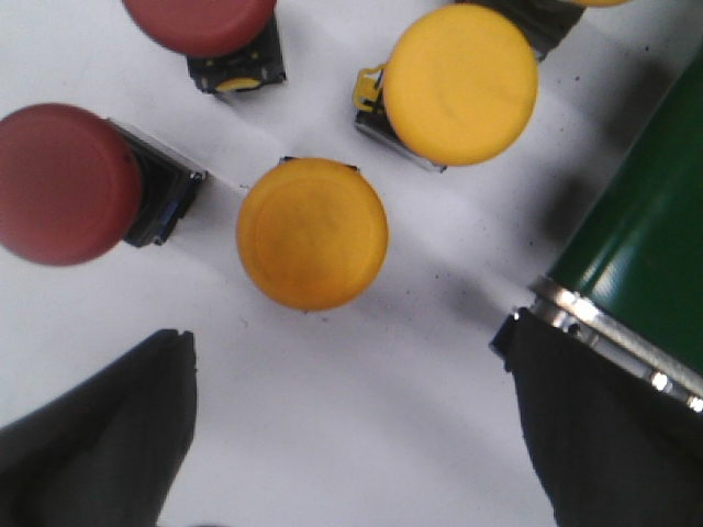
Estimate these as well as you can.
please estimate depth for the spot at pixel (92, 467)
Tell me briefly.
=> The camera sees the spot at pixel (92, 467) at a depth of 2.8 inches.
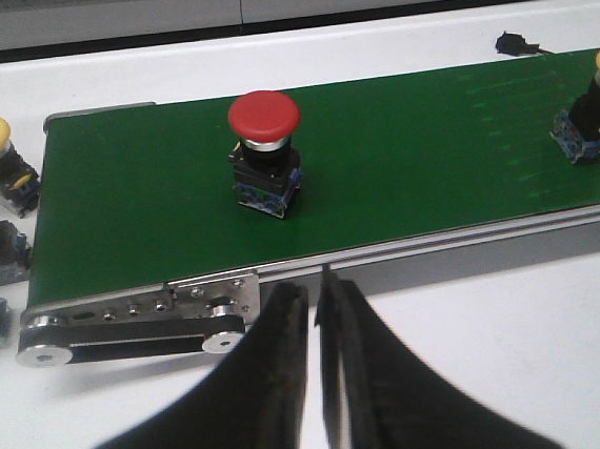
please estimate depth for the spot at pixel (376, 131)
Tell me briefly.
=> The camera sees the spot at pixel (376, 131) at a depth of 14.7 inches.
